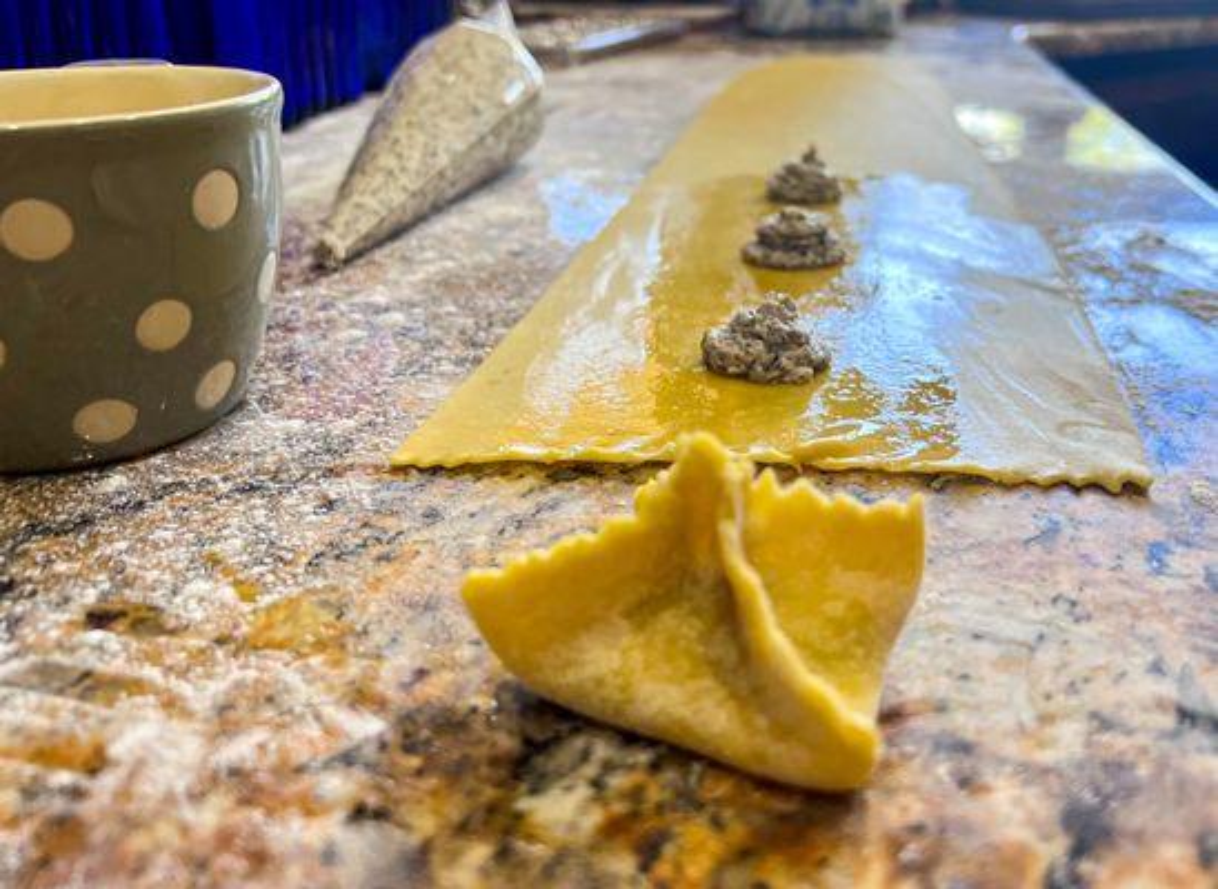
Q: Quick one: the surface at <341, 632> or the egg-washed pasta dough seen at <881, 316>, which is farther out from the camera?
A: The egg-washed pasta dough seen at <881, 316> is deeper.
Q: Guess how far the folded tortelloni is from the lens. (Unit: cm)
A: 23.8 centimetres.
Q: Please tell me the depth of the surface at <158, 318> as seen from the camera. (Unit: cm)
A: Depth: 28.8 centimetres.
